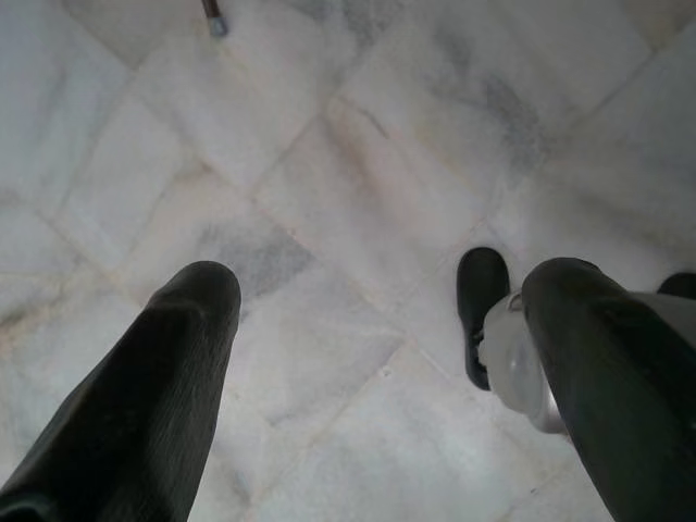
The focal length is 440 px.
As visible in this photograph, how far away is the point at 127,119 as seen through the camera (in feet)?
2.165

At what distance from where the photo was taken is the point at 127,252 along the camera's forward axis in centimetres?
67.3

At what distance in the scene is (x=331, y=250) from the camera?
0.625 m

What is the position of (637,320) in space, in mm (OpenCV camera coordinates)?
(46, 10, 70)

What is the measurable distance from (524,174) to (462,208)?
0.297ft

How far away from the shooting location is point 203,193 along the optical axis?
2.129 feet

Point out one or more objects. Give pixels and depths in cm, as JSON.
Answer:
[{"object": "floor", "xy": [359, 143], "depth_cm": 61.2}]

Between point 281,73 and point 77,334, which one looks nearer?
point 281,73

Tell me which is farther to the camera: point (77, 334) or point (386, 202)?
point (77, 334)

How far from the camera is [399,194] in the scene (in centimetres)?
60.7

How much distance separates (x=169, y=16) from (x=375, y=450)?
0.692 m

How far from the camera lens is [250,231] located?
0.641 metres

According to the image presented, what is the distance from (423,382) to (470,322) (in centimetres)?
11.3

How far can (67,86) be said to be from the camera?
672 millimetres

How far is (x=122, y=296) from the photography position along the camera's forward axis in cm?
67.7

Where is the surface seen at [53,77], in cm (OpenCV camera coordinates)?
(-45.6, -27.8, 67.5)

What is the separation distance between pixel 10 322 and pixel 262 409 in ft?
1.444

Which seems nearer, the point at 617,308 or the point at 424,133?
the point at 617,308
